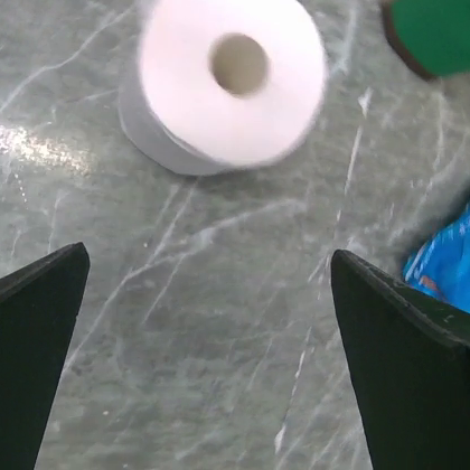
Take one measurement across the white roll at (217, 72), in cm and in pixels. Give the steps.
Actual span ≈ 10.9 cm
Edge pixels: (139, 44), (318, 109)
Apparent span = √((318 − 139)² + (109 − 44)²) = 190 px
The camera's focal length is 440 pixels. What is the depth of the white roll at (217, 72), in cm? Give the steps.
Depth = focal length × actual span / apparent span = 440 × 10.9 / 190 = 25.2 cm
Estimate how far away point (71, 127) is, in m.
0.310
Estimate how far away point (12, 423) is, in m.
0.099
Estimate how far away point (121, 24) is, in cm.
32.1
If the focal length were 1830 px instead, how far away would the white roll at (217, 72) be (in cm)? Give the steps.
Depth = focal length × actual span / apparent span = 1830 × 10.9 / 190 = 105.0 cm
